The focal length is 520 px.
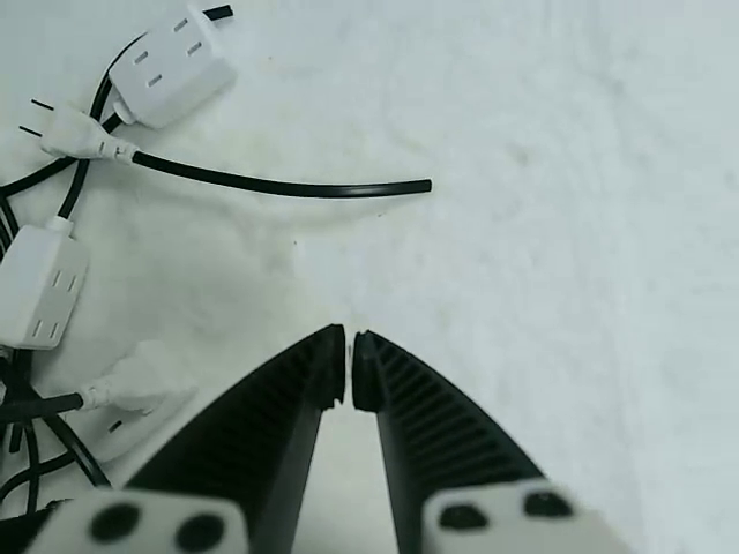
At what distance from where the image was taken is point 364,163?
22.3 cm

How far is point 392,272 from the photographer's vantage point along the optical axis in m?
0.219

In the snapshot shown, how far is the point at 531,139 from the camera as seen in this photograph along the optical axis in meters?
0.215

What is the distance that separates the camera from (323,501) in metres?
0.216

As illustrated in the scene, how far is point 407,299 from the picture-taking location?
21.7 cm

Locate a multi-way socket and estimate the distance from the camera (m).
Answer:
(174, 52), 0.213 m

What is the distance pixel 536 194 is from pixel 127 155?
0.170 metres

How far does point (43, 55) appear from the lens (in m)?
0.244

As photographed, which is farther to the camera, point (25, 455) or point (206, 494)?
point (25, 455)

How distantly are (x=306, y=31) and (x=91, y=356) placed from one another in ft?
0.564

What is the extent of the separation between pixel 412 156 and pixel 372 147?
0.018 metres

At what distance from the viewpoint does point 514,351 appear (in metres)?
0.211

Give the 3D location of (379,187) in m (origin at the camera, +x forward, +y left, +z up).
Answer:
(0.216, 0.000, 0.037)

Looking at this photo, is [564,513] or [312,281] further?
[312,281]

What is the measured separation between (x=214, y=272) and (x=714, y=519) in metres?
0.223

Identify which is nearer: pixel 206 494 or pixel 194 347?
pixel 206 494

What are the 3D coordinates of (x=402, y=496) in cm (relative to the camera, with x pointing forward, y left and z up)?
(8.9, -0.4, -3.8)

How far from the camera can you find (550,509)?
0.076 metres
